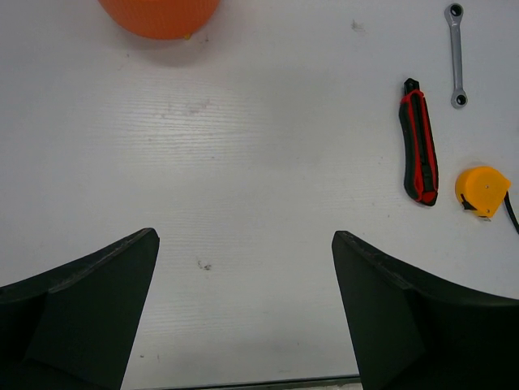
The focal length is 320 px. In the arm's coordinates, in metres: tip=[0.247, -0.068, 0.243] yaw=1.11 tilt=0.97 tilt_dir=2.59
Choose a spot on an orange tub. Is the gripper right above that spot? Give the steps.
Orange tub: at (159, 19)
Spot straight below the gripper: (228, 228)
Gap right in the picture ~ -0.075 m
Gap up in the picture ~ 0.216 m
Picture right, in the arm's axes = (cos(yaw), sin(yaw)) = (cos(1.11), sin(1.11)) = (0.445, 0.896)
Picture up, in the arm's axes = (-sin(yaw), cos(yaw)) = (-0.896, 0.445)
Move = gap right * picture right + gap up * picture up = -0.075 * (0.445, 0.896) + 0.216 * (-0.896, 0.445) = (-0.227, 0.029) m
Target = tip + move = (0.247, -0.068) + (-0.227, 0.029) = (0.020, -0.039) m
Distance to move = sqrt((-0.227)**2 + 0.029**2) = 0.229 m
Lined up (within 0.02 m)? 0.229 >= 0.02, so no
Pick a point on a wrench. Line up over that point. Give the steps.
Wrench: at (451, 18)
Spot straight below the gripper: (228, 228)
Gap right in the picture ~ 0.289 m
Gap up in the picture ~ 0.274 m
Picture right, in the arm's axes = (cos(yaw), sin(yaw)) = (cos(1.11), sin(1.11)) = (0.445, 0.896)
Picture up, in the arm's axes = (-sin(yaw), cos(yaw)) = (-0.896, 0.445)
Move = gap right * picture right + gap up * picture up = 0.289 * (0.445, 0.896) + 0.274 * (-0.896, 0.445) = (-0.117, 0.381) m
Target = tip + move = (0.247, -0.068) + (-0.117, 0.381) = (0.130, 0.313) m
Distance to move = sqrt((-0.117)**2 + 0.381**2) = 0.399 m
Lined up to begin with (within 0.02 m)? 0.399 >= 0.02, so no
